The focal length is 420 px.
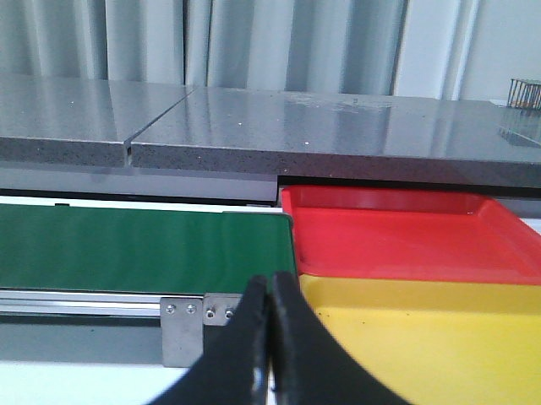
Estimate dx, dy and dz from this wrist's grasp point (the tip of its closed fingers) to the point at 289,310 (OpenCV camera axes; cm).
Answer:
(0.2, -0.6, -2.6)

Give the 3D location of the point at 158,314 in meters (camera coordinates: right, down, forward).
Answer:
(-0.086, 0.095, 0.327)

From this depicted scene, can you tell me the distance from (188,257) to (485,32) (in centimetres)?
110.5

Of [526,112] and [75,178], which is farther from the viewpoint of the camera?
[526,112]

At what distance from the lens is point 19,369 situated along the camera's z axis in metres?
0.337

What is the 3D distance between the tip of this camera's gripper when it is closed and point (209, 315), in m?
0.225

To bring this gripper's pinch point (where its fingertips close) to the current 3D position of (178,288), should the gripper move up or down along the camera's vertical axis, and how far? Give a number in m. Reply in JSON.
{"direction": "down", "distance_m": 0.044}

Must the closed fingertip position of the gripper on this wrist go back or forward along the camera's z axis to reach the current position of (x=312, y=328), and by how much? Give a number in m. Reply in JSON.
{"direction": "back", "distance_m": 0.033}

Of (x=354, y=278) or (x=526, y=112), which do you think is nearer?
(x=354, y=278)

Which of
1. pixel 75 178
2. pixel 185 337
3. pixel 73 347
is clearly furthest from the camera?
pixel 75 178

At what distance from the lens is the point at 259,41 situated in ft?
3.881

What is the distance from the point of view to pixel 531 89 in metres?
1.094

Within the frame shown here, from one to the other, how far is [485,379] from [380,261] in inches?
7.23

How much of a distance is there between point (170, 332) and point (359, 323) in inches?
7.09

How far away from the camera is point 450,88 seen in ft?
3.847

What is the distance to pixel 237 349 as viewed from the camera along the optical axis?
0.250 ft

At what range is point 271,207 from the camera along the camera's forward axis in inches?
26.03

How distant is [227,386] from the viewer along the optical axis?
65 mm

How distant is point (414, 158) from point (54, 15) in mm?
1052

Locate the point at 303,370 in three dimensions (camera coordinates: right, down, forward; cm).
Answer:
(0.6, 2.9, 6.9)

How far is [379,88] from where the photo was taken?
120.3 cm

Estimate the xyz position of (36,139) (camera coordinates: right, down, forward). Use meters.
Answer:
(-0.332, -0.076, 0.602)

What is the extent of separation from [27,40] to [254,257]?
119.1 cm

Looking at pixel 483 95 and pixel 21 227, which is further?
pixel 483 95

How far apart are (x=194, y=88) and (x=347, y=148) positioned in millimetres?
623

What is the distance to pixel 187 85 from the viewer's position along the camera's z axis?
3.795ft

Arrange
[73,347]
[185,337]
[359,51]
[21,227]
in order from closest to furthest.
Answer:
1. [185,337]
2. [73,347]
3. [21,227]
4. [359,51]
